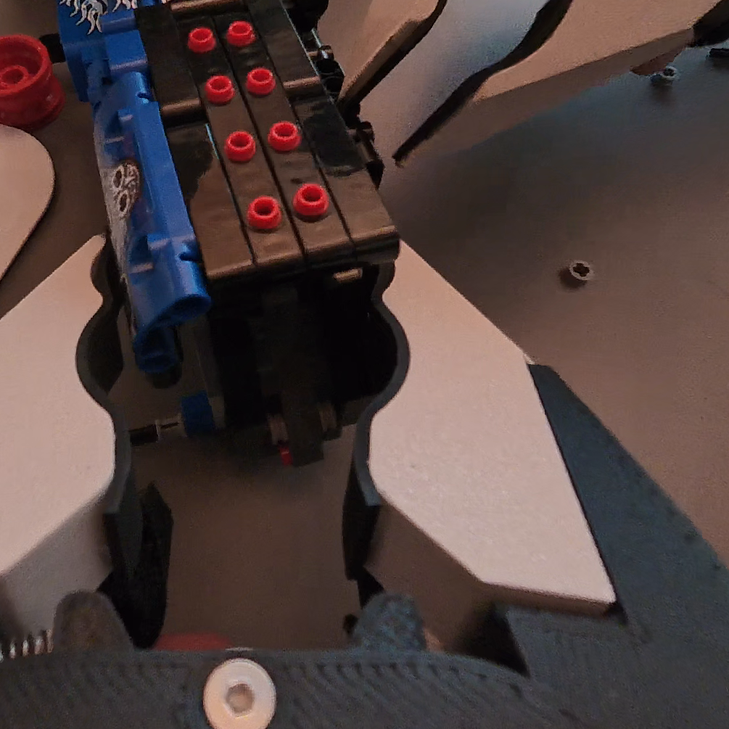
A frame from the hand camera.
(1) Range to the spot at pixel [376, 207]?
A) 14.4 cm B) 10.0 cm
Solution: B
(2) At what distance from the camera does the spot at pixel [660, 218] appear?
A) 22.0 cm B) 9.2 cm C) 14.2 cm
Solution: A
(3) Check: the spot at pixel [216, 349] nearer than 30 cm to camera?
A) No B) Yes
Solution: B
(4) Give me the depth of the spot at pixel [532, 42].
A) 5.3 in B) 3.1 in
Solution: A
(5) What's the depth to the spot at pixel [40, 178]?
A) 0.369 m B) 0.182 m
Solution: B
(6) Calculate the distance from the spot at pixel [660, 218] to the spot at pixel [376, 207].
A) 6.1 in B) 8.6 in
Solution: A
